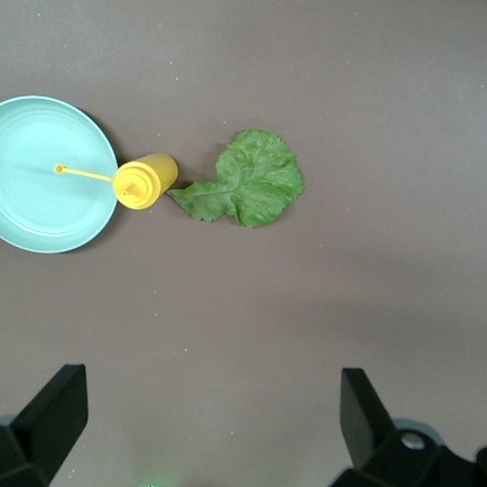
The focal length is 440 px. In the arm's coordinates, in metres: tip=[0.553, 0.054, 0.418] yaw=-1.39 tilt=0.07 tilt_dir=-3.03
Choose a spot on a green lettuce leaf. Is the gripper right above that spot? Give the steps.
Green lettuce leaf: at (257, 183)
Spot straight below the gripper: (236, 208)
Gap right in the image ≈ 0.028 m
Gap up in the image ≈ 0.031 m
Image right, in the arm's axes = (cos(yaw), sin(yaw)) = (cos(-1.39), sin(-1.39)) = (0.180, -0.984)
Image up, in the arm's axes = (-sin(yaw), cos(yaw)) = (0.984, 0.180)
Move = gap right * image right + gap up * image up = 0.028 * (0.180, -0.984) + 0.031 * (0.984, 0.180) = (0.036, -0.022) m
New position = tip + move = (0.553, 0.054) + (0.036, -0.022) = (0.589, 0.032) m
Distance to move = sqrt(0.036^2 + (-0.022)^2) = 0.042 m
Lined up (within 0.02 m)? 0.042 >= 0.02, so no
